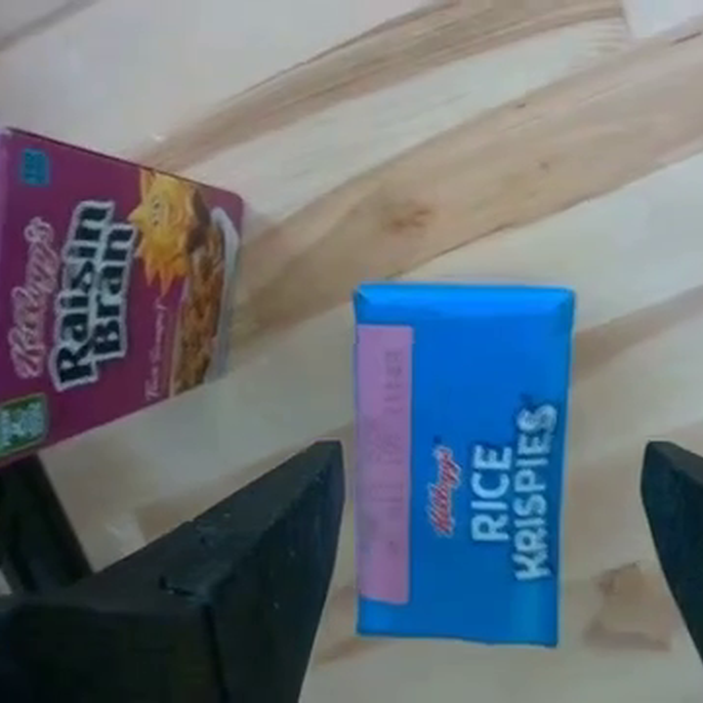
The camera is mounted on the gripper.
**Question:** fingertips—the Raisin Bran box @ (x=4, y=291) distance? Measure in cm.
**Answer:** 11

